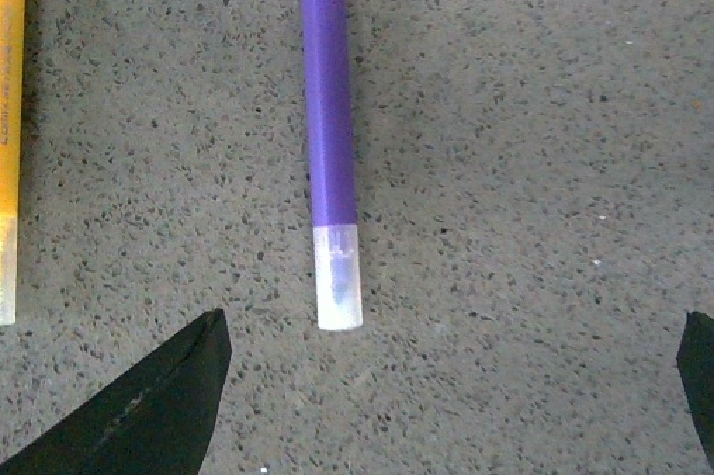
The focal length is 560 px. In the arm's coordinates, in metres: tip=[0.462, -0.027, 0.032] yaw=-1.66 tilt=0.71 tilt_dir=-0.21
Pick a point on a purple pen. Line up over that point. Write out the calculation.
Purple pen: pixel (330, 124)
Where the gripper would land: (389, 326)
Offset right in the image ~ -0.023 m
Offset up in the image ~ 0.067 m
Image right, in the arm's axes = (cos(yaw), sin(yaw)) = (cos(-1.66), sin(-1.66)) = (-0.089, -0.996)
Image up, in the arm's axes = (-sin(yaw), cos(yaw)) = (0.996, -0.089)
Move = offset right * image right + offset up * image up = -0.023 * (-0.089, -0.996) + 0.067 * (0.996, -0.089) = (0.069, 0.017) m
Target = tip + move = (0.462, -0.027) + (0.069, 0.017) = (0.531, -0.010) m
Length of the move = sqrt(0.069**2 + 0.017**2) = 0.071 m
Lined up already (within 0.02 m)? 0.071 >= 0.02, so no
